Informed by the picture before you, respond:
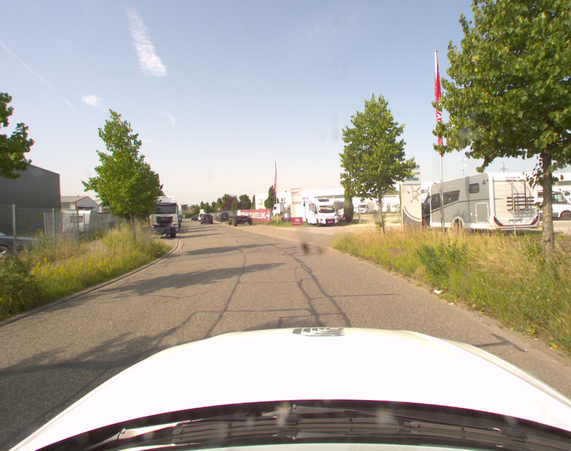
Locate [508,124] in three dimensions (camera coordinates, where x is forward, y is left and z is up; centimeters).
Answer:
(423, -327, 145)

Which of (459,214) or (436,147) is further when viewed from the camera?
(459,214)

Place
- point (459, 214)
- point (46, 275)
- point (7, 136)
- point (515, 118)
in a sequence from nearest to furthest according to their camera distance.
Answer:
1. point (515, 118)
2. point (7, 136)
3. point (46, 275)
4. point (459, 214)

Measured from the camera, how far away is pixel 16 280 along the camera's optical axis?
20.1ft

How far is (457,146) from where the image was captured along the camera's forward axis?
4.54 meters

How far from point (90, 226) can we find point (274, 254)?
2331 centimetres

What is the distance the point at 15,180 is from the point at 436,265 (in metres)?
8.23

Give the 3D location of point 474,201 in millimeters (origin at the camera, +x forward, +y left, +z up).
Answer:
(11392, -7303, 889)

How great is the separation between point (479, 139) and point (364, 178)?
6.61 m

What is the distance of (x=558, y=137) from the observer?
4.23 m

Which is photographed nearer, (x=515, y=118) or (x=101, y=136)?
(x=515, y=118)

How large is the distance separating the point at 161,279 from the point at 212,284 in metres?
1.97

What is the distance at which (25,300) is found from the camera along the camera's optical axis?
6.32 m

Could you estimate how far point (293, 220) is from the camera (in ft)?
111

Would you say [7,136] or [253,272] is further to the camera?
[253,272]

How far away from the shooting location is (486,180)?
12.4m

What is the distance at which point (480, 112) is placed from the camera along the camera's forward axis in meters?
4.05

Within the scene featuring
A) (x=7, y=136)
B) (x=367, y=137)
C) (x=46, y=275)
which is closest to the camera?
(x=7, y=136)

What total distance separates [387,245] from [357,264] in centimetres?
118

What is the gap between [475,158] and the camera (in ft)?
14.3

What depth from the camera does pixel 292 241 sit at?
18.3 metres

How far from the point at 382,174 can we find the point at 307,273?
4.72 meters

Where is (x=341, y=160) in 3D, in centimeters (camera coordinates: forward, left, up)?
(1210, -227, 255)
